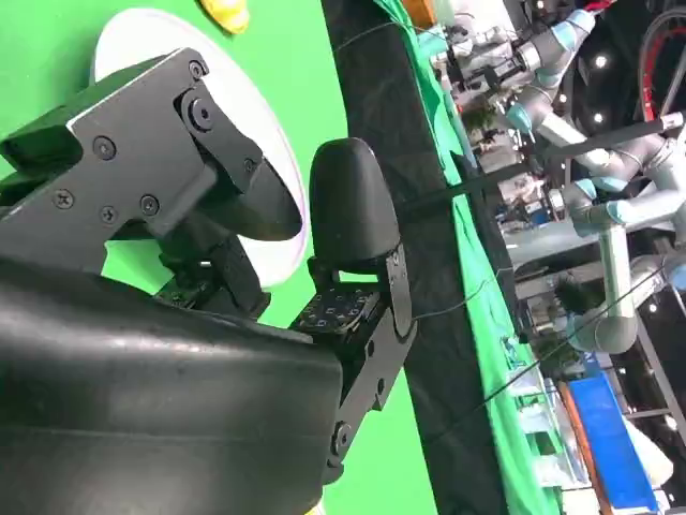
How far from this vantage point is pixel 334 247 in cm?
12.1

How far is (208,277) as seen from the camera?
0.452 ft
